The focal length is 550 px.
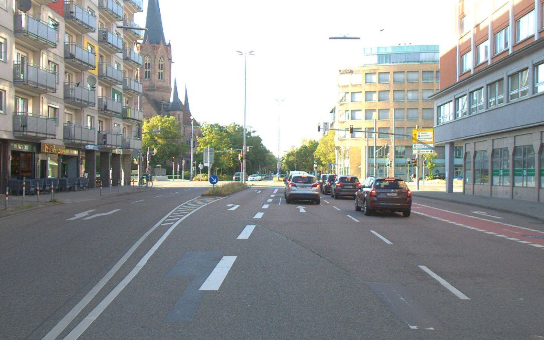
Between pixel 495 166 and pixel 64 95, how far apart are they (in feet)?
99.7

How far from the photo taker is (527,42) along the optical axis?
3181 centimetres

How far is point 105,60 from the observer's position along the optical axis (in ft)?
166

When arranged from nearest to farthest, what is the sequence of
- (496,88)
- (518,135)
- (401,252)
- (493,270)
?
1. (493,270)
2. (401,252)
3. (518,135)
4. (496,88)

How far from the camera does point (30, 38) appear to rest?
33.3 metres

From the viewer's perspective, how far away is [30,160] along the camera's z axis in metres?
38.4

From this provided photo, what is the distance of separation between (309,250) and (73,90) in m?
34.9

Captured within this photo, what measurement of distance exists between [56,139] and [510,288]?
1427 inches

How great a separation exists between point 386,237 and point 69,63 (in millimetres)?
33222

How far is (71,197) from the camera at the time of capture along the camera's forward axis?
32938mm

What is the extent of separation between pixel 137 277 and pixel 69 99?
35.1 m

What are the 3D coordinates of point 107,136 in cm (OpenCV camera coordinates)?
(-1419, -278, 4770)

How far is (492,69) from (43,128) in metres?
28.6

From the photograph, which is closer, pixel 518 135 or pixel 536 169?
pixel 536 169

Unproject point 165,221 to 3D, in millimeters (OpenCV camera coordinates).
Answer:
(-3286, 1495, 17021)

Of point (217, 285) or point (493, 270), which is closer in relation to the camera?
point (217, 285)

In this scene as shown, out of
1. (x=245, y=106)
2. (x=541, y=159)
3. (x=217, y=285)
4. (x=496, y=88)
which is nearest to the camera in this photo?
(x=217, y=285)

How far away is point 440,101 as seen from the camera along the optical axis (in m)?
47.7

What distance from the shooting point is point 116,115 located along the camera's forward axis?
50.7 meters

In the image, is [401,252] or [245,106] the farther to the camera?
[245,106]

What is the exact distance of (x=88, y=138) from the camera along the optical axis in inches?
1665

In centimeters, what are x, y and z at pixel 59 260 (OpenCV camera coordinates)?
(-375, 151, 973)

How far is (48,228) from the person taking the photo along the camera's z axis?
15.6 meters
